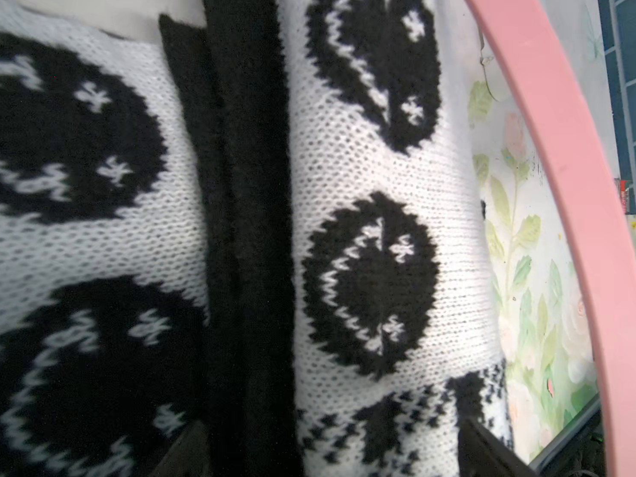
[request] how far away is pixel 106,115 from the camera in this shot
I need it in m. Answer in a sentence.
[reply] Pixel 106,115 sits 0.106 m from the camera.
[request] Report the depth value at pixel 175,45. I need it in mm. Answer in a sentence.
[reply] Measured from the camera, pixel 175,45 is 128 mm away.
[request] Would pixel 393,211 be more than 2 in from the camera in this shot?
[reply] yes
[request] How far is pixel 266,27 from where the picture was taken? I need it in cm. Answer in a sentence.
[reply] Pixel 266,27 has a depth from the camera of 12.6 cm.
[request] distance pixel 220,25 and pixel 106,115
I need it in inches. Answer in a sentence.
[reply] Between pixel 220,25 and pixel 106,115, the distance is 2.2 in.
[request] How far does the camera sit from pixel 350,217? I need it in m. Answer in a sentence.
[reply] The range from the camera to pixel 350,217 is 0.094 m.
